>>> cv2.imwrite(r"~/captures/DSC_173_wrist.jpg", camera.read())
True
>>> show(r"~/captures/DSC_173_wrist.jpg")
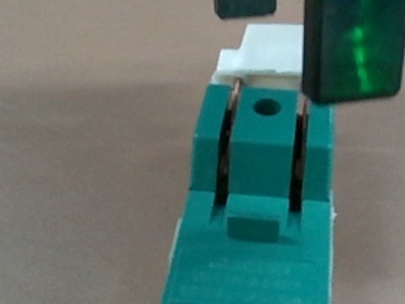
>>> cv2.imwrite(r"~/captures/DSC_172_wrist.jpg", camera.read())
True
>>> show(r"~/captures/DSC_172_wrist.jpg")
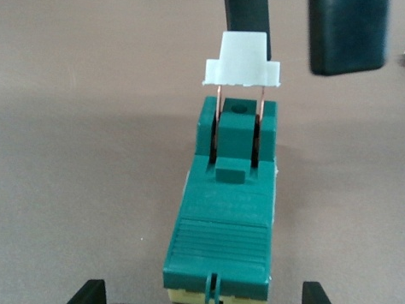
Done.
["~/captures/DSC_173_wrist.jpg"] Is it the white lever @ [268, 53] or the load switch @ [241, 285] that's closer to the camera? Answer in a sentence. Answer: Depth-wise, of the white lever @ [268, 53] and the load switch @ [241, 285], the nearer is the load switch.
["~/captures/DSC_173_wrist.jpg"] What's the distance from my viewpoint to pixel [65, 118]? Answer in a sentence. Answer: The camera's distance to pixel [65, 118] comes out to 25.8 cm.
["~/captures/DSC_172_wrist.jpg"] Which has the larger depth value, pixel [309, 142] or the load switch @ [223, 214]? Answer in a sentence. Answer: Of pixel [309, 142] and the load switch @ [223, 214], the more remote from the camera is pixel [309, 142].
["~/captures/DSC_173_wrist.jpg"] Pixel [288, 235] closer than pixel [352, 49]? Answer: No
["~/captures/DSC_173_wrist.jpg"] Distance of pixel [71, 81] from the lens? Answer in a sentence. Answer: The distance between the lens and pixel [71, 81] is 27.9 cm.
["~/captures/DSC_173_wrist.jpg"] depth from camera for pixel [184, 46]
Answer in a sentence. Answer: The picture puts pixel [184, 46] at a depth of 30.0 cm.
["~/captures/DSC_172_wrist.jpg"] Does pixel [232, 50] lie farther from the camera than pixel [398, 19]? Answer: No
